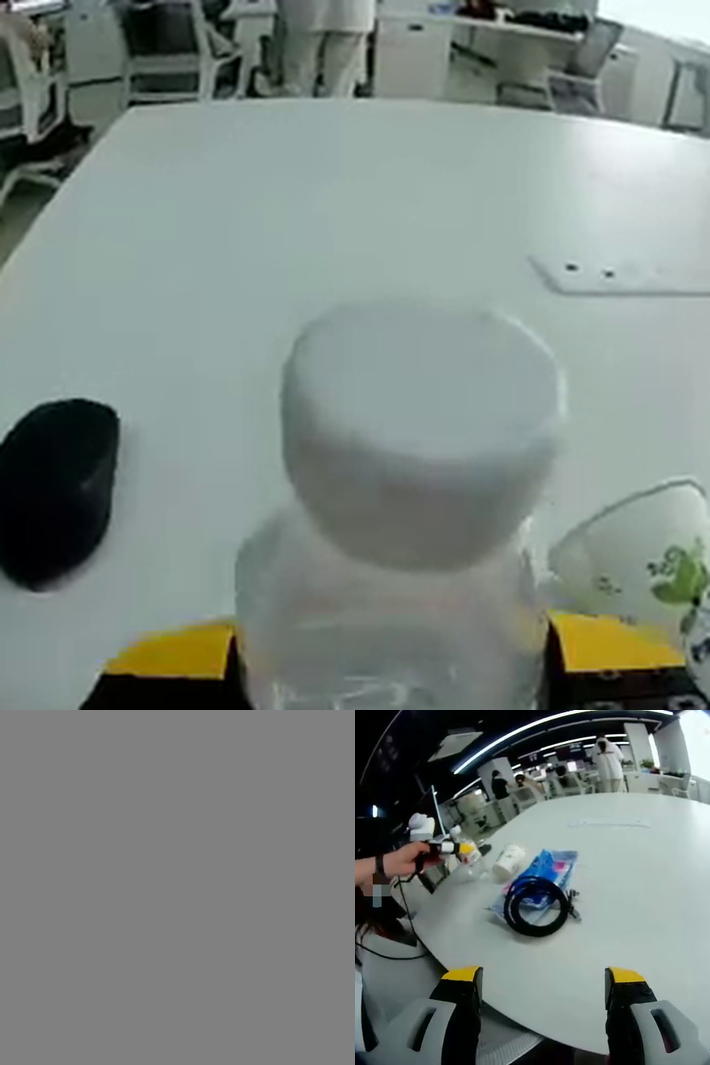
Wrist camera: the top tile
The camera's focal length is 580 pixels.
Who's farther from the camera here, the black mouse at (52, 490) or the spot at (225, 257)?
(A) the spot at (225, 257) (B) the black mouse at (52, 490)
(A) the spot at (225, 257)
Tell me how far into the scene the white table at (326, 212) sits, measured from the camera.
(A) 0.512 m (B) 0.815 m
(A) 0.512 m
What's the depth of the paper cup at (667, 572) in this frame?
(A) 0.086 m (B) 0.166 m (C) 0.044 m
(B) 0.166 m
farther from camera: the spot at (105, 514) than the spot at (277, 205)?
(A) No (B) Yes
(A) No
